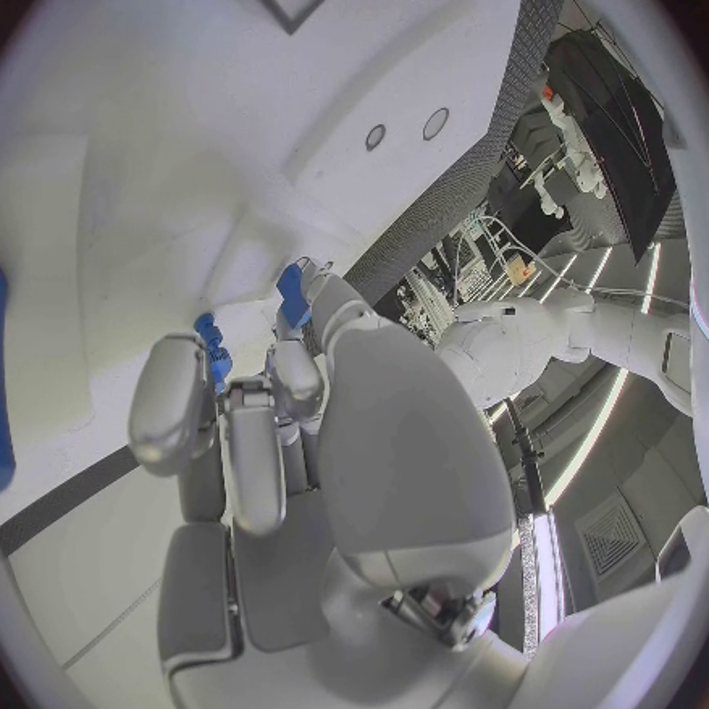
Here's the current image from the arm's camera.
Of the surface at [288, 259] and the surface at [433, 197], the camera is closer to the surface at [288, 259].
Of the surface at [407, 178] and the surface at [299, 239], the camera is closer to the surface at [299, 239].
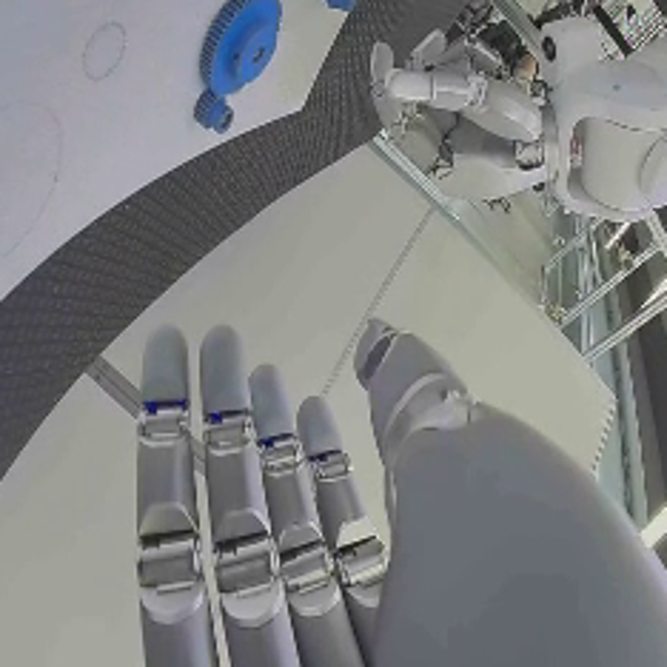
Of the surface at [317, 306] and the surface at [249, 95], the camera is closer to the surface at [249, 95].
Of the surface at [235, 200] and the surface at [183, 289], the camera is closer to the surface at [235, 200].
